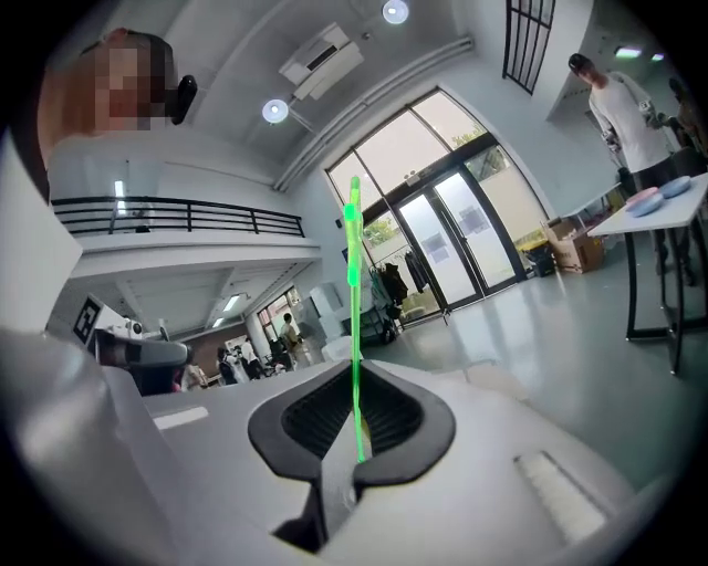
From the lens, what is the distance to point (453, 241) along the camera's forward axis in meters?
2.760

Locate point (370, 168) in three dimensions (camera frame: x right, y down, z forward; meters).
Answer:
(0.307, -2.477, 3.365)

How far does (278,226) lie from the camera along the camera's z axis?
3.521m

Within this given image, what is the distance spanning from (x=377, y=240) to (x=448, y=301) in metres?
1.884

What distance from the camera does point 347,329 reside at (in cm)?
349.9

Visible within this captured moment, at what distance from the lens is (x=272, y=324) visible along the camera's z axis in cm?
580.3

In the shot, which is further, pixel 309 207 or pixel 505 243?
pixel 309 207

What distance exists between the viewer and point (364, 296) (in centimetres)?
346.5

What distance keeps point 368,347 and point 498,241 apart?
3.140 m

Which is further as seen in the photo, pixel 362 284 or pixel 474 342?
pixel 362 284

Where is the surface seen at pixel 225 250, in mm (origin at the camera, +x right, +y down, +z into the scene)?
(-2012, -433, 2166)

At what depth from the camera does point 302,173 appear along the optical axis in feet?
12.985

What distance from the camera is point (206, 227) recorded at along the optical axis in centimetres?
216.9

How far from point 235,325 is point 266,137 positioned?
6777mm

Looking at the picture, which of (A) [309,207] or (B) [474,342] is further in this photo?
(A) [309,207]

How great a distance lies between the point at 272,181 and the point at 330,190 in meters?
1.719

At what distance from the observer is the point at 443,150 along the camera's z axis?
2.576 metres

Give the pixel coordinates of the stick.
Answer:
(356, 333)
